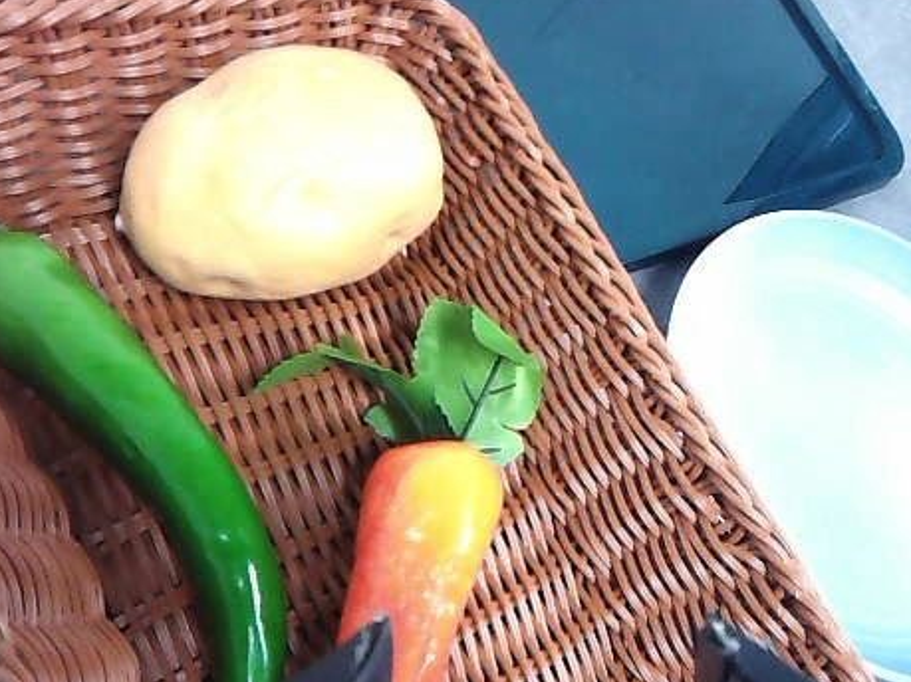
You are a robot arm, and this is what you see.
[request] Asked which side of the carrot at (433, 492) the potato is on, which answer would be a lie, right or left?
[reply] right
[request] To bring the potato horizontally closer to the carrot, is moving it leftward in the image the wrong way?
[reply] yes
